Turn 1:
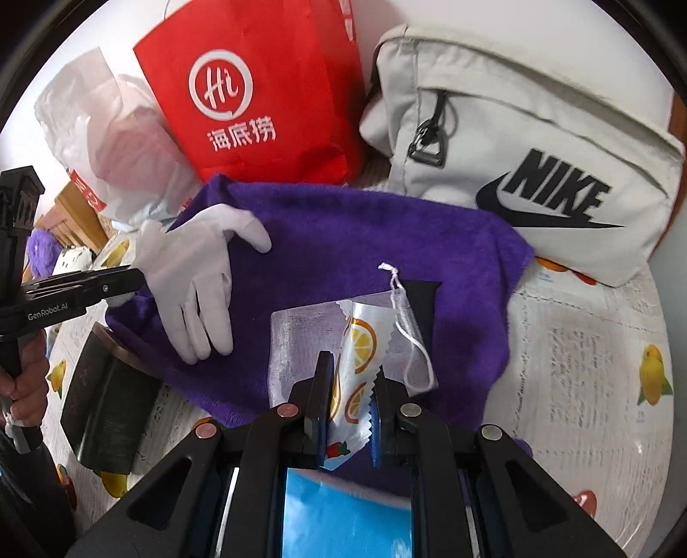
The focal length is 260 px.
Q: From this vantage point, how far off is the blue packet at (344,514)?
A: 8 centimeters.
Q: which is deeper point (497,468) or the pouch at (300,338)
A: The pouch at (300,338).
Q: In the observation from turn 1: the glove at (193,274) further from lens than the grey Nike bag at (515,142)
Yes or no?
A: Yes.
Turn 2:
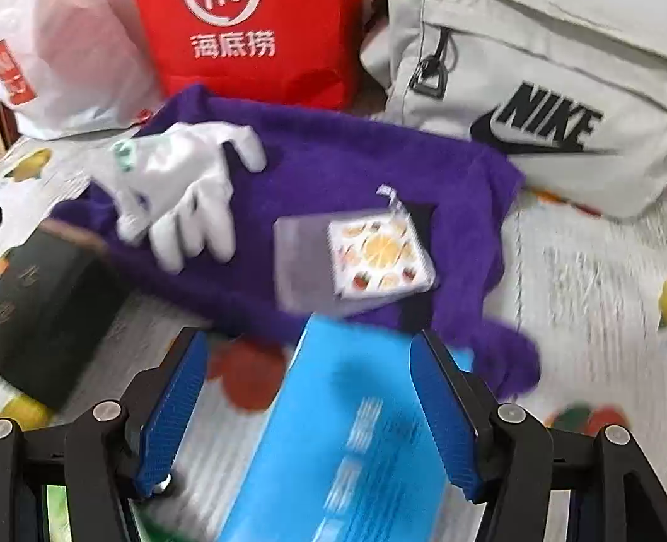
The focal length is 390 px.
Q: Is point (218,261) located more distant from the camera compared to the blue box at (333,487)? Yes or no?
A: Yes.
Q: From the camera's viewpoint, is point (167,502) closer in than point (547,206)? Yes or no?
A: Yes.
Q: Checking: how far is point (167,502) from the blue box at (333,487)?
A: 12 centimeters.
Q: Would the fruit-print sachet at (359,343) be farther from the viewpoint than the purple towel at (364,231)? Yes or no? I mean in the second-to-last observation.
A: No.
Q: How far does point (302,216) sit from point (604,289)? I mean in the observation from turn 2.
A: 26 centimeters.
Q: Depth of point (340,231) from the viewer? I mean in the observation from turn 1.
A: 24 centimeters.
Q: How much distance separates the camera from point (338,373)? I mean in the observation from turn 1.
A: 9 centimeters.
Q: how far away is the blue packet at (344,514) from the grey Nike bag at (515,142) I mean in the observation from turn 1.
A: 24 centimeters.
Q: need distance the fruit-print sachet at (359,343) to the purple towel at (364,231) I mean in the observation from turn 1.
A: 16 centimeters.
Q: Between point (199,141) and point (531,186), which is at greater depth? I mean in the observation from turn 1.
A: Point (199,141).
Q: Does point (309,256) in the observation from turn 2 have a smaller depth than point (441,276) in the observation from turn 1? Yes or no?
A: No.
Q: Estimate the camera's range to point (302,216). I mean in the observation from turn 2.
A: 31 centimeters.
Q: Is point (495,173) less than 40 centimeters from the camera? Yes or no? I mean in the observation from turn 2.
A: Yes.
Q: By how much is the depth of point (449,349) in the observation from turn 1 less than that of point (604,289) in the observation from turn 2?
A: 11 centimeters.
